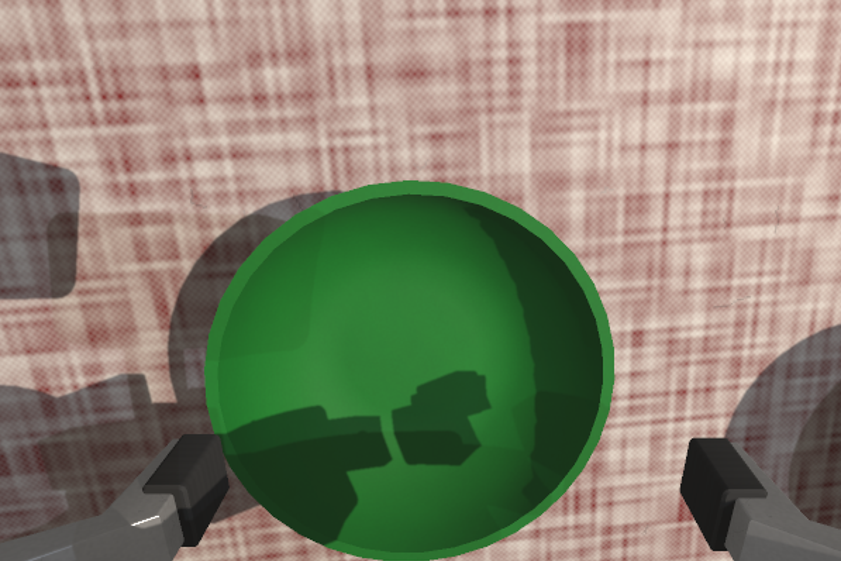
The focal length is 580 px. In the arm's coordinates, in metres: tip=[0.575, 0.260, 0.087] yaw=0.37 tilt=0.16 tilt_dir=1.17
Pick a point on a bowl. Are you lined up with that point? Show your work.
Bowl: at (409, 371)
Going straight down, the gripper lands at: (432, 361)
Gap right in the image ~ -0.007 m
Gap up in the image ~ -0.002 m
Image right, in the arm's axes = (cos(yaw), sin(yaw)) = (cos(0.37), sin(0.37)) = (0.932, 0.362)
Image up, in the arm's axes = (-sin(yaw), cos(yaw)) = (-0.362, 0.932)
Move = gap right * image right + gap up * image up = -0.007 * (0.932, 0.362) + (-0.002) * (-0.362, 0.932) = (-0.006, -0.004) m
New position = tip + move = (0.575, 0.260) + (-0.006, -0.004) = (0.569, 0.256) m
Distance to move = sqrt((-0.006)**2 + (-0.004)**2) = 0.007 m
Lined up (within 0.02 m)? 0.007 < 0.02, so yes
